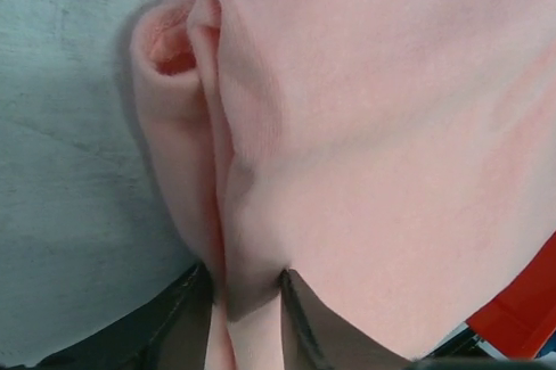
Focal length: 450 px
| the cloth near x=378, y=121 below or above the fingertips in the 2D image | above |
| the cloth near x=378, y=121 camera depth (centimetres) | 11.6 |
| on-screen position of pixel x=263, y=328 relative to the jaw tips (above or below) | below |
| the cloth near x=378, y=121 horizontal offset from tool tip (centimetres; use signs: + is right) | +3.6 |
